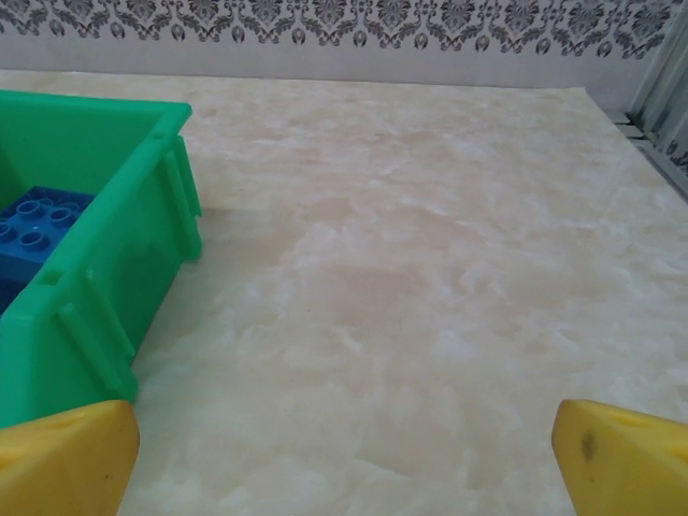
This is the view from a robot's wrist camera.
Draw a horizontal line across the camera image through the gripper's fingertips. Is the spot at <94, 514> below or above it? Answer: In the camera image, the spot at <94, 514> is below the gripper's fingertips.
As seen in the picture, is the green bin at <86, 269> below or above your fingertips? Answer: The green bin at <86, 269> appears above the fingertips in the picture.
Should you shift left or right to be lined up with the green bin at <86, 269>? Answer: Left, that's it.
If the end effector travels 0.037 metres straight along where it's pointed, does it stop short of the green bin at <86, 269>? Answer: Yes
